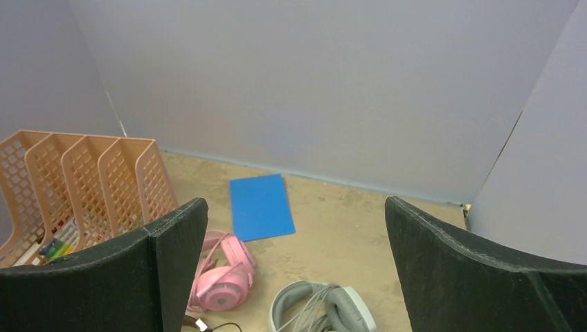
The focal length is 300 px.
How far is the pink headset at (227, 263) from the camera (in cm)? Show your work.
True span ≈ 15.4 cm
Edges: (215, 310), (235, 236)
Span in pixels = √((235 - 215)² + (310 - 236)²) = 77 px
Distance = focal length · true span / span in pixels = 300 · 15.4 / 77 = 60.0 cm
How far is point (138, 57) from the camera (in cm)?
88.2
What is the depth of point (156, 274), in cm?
9.5
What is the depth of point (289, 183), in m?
0.941
